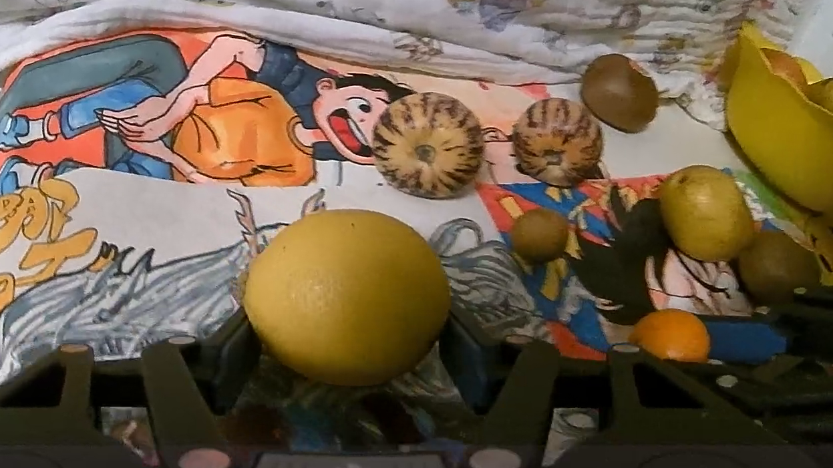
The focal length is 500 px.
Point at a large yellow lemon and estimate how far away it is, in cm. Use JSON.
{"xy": [347, 294], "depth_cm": 12.5}
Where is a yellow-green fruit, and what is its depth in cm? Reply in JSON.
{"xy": [707, 218], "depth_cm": 22.2}
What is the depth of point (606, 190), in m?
0.280
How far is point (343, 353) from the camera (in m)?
0.124
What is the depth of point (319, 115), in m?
0.267
